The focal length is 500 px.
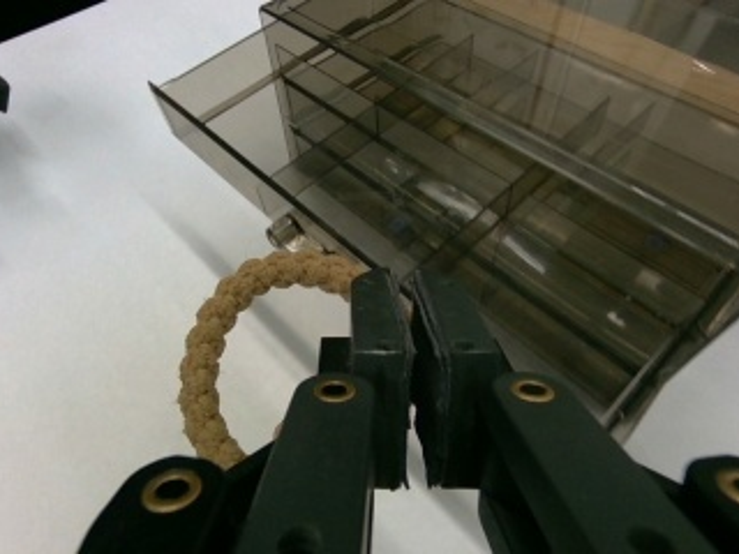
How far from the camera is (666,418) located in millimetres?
222

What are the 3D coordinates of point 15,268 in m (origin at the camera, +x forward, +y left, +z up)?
(0.285, 0.207, 0.005)

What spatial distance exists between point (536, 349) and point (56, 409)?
0.231 metres

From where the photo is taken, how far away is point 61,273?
0.922 ft

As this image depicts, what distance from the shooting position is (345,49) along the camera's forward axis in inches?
8.23

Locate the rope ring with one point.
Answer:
(218, 335)

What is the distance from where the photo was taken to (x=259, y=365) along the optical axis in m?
0.244

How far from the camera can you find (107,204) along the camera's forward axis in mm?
312

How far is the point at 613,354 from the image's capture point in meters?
0.204

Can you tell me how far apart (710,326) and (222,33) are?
16.47 inches

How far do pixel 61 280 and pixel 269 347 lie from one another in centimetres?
13.2

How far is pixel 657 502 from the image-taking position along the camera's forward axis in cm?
5.2

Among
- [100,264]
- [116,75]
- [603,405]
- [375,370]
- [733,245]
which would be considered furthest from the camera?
[116,75]

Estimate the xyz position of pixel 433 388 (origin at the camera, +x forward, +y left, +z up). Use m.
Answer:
(0.082, -0.010, -0.018)

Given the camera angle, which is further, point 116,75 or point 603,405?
point 116,75

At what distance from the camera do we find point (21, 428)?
0.752 feet

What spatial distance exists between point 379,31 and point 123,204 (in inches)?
7.43

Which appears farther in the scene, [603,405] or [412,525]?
[603,405]
